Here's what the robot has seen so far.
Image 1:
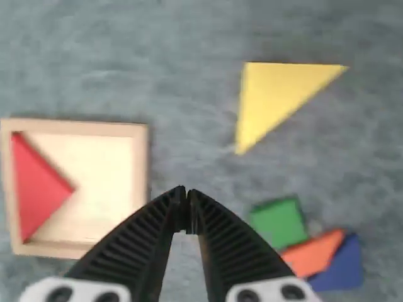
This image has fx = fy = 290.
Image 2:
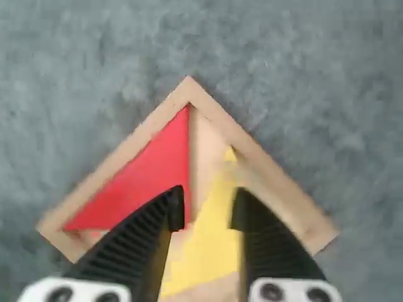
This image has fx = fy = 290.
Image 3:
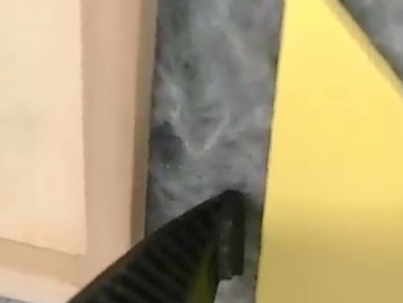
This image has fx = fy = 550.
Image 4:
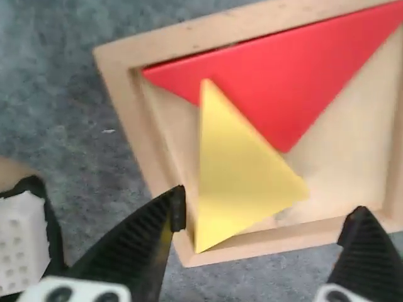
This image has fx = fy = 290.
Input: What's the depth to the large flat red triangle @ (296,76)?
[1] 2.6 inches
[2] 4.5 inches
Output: 2
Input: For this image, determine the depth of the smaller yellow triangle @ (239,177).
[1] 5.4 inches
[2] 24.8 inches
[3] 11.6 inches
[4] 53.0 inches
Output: 1
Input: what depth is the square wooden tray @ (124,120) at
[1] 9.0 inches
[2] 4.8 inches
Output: 2
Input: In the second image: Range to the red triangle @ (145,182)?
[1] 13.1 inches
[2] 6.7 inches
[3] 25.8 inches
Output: 2
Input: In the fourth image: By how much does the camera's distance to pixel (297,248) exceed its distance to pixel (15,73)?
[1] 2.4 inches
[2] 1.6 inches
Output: 2
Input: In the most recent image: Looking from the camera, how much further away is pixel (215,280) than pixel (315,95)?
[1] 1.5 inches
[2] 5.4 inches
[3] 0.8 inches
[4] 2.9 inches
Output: 4
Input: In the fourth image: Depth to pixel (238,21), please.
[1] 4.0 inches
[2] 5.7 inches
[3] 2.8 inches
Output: 1
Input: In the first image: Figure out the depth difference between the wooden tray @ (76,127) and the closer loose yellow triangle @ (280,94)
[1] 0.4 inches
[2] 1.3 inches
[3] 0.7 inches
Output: 2
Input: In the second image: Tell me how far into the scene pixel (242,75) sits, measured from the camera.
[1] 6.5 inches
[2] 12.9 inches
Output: 1
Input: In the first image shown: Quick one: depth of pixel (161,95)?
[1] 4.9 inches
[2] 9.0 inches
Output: 2
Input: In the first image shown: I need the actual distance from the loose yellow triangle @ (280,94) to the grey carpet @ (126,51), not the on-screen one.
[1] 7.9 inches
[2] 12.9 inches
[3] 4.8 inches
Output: 3
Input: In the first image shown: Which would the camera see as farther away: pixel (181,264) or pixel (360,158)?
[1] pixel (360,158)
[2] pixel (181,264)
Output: 2
